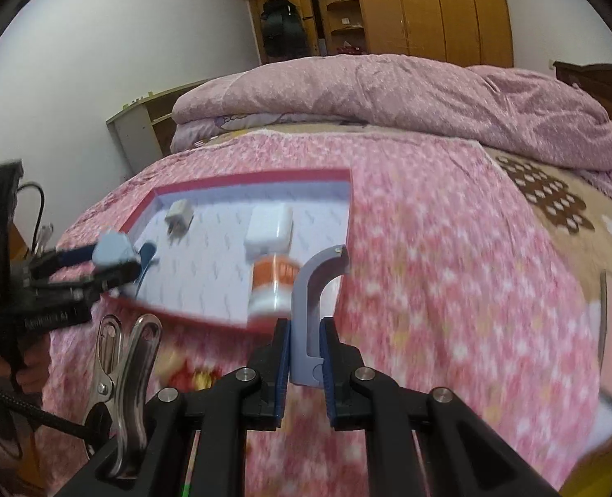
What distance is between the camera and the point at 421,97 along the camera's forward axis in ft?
1.65

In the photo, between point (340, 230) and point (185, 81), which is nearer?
point (340, 230)

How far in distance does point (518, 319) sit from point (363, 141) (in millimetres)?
396

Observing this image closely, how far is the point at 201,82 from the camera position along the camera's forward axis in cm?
139.1

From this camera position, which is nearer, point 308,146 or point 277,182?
point 277,182

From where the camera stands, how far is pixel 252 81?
673 millimetres

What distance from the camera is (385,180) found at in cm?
27.2

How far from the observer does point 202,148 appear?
0.57m

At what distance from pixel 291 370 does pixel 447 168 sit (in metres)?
0.36

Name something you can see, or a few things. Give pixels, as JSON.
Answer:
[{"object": "lid", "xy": [350, 215]}]

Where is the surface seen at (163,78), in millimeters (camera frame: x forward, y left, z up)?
(1424, 1109, 1348)

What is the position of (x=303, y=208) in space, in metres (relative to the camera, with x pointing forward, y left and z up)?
(0.262, 0.003, 0.041)

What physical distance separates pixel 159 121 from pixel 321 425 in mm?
1618

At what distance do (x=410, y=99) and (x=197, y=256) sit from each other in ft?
1.96

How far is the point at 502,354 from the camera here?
0.416ft

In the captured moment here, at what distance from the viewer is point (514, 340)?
0.430 ft

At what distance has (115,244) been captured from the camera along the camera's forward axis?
0.18 metres

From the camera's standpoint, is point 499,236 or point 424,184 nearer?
point 499,236
